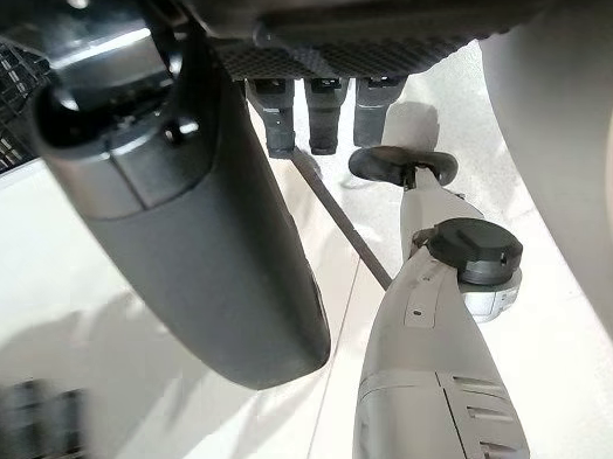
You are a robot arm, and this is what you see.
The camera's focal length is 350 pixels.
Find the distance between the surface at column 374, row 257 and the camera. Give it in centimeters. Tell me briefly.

The surface at column 374, row 257 sits 85.7cm from the camera.

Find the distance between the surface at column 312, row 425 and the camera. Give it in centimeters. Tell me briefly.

The surface at column 312, row 425 sits 47.4cm from the camera.

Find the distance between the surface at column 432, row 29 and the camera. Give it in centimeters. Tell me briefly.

The surface at column 432, row 29 sits 5.6cm from the camera.

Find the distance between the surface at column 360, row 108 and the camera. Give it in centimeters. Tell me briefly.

The surface at column 360, row 108 sits 14.3cm from the camera.

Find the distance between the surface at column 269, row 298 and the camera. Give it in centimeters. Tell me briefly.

The surface at column 269, row 298 sits 6.7cm from the camera.

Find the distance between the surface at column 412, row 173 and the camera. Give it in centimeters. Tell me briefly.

The surface at column 412, row 173 sits 67.9cm from the camera.

